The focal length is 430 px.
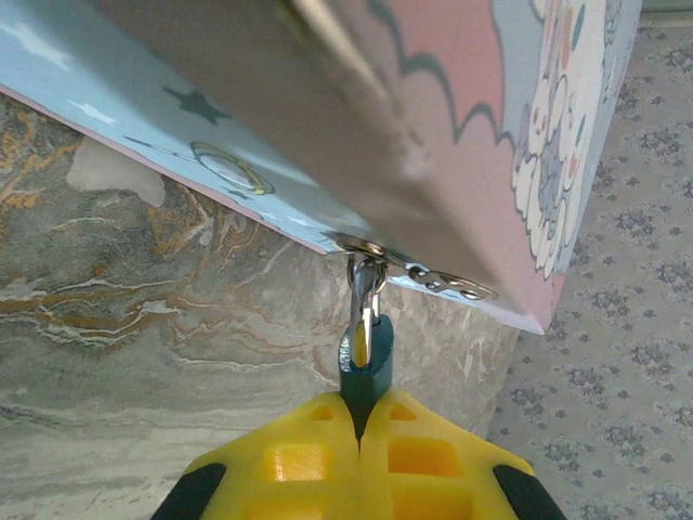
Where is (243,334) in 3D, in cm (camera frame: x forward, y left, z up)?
(13.9, 3.3, -2.4)

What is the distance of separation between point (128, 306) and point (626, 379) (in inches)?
24.79

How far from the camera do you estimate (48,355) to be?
90 mm

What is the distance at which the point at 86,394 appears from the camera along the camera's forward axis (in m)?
0.099

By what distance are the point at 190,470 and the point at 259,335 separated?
0.084 m

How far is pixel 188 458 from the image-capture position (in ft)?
0.437

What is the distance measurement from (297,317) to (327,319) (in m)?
0.021

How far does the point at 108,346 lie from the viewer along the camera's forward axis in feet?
0.331

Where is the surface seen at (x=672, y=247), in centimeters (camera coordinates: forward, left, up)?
(54.2, -42.4, 1.6)

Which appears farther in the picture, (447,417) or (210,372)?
(447,417)

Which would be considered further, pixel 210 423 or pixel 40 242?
pixel 210 423

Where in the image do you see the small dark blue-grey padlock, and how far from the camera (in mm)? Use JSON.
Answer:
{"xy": [366, 366], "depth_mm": 85}

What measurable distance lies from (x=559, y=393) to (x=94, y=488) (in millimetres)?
612

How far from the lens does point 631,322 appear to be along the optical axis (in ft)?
1.814

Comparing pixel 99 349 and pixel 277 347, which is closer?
pixel 99 349

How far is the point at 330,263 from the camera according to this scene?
17.1 centimetres

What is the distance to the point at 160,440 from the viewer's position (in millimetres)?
122

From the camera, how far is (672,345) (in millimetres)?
529

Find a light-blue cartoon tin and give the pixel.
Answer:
[476,130]
